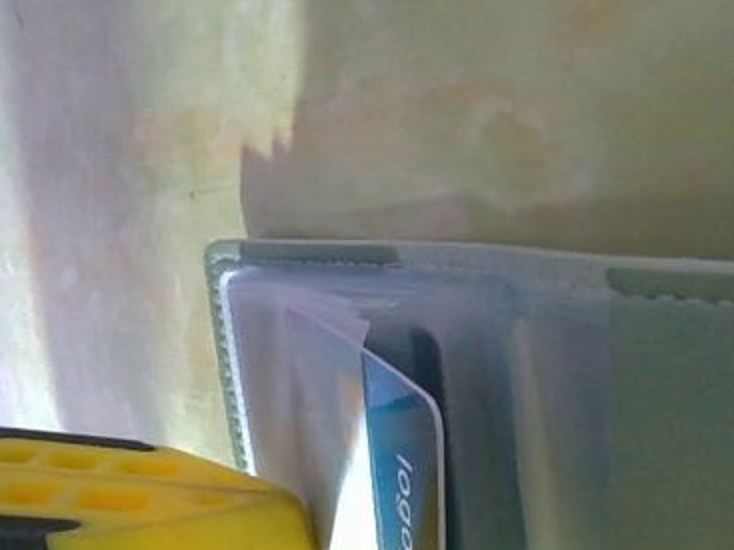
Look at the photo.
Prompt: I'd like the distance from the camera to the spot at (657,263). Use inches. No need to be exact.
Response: Maybe 3 in.

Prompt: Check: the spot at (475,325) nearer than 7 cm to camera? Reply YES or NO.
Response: NO

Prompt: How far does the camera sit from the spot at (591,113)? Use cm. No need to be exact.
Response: It's 8 cm away.

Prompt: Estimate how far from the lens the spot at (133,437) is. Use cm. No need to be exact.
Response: Approximately 26 cm.

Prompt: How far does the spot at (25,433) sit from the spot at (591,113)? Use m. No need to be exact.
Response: About 0.12 m.

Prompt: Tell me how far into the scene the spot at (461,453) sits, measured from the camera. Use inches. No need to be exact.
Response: Close to 4 in.

